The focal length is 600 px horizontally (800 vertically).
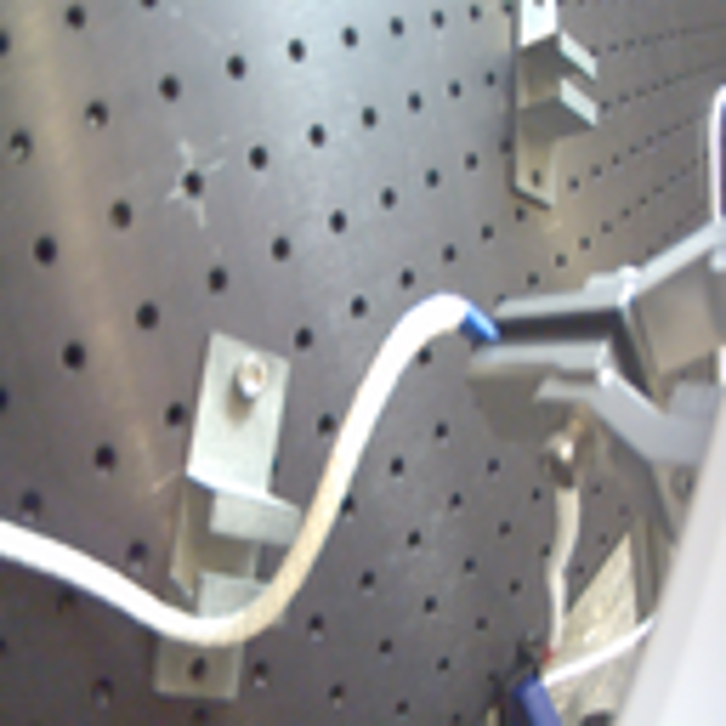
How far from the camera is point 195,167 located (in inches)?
7.12

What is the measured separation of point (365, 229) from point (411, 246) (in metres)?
0.02

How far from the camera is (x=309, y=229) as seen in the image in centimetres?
20.5

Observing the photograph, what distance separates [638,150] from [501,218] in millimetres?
148

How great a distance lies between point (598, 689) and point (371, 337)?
1.650 feet

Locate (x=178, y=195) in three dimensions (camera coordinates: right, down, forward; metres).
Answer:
(-0.059, -0.040, 0.177)

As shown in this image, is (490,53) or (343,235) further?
(490,53)

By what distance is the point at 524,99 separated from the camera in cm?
26.8

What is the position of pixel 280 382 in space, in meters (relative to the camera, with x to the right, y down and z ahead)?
(-0.029, 0.004, 0.197)

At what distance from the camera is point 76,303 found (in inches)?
6.28

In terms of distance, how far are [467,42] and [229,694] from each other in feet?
0.73

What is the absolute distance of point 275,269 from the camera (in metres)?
0.20

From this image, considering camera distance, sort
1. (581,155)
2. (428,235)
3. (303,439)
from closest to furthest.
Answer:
(303,439)
(428,235)
(581,155)

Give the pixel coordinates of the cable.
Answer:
(343, 456)

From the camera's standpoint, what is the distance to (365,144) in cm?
21.9

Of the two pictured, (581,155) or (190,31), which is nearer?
(190,31)

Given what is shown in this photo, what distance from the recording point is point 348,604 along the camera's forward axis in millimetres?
217

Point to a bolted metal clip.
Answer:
[235, 484]

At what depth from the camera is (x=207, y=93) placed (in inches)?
7.16

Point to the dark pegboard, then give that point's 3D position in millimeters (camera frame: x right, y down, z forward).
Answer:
(343, 172), at (-9, -53, 213)
